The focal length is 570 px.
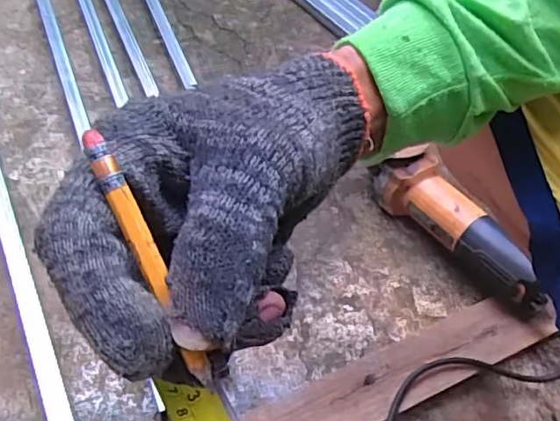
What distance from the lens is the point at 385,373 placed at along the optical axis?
1.803ft

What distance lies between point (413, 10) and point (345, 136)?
74 millimetres

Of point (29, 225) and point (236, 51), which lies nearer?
point (29, 225)

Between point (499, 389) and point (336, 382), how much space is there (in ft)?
0.55

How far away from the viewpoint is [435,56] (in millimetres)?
257

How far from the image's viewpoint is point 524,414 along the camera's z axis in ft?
1.82

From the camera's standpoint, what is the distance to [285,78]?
0.718 ft

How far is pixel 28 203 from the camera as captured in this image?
0.67 m

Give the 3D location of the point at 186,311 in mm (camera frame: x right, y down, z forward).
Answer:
(-28, 30, 171)

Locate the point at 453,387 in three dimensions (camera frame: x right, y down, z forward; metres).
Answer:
(0.167, 0.170, 0.554)

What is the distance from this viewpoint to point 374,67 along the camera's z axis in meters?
0.25

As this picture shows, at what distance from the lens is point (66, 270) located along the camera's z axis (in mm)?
165

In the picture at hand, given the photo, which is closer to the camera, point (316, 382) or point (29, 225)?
point (316, 382)

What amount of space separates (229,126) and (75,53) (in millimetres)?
777

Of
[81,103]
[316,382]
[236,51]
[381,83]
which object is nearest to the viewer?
[381,83]

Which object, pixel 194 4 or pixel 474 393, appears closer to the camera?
pixel 474 393

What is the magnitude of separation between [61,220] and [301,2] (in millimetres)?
916

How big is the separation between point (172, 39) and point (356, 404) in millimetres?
604

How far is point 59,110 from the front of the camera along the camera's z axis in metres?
0.78

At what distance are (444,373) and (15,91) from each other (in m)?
0.66

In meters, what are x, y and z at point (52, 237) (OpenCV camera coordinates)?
(-0.067, 0.008, 0.168)

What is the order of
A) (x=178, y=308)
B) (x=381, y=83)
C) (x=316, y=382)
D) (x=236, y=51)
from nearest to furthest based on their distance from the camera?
(x=178, y=308) < (x=381, y=83) < (x=316, y=382) < (x=236, y=51)

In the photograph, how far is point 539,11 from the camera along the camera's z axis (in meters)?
0.28
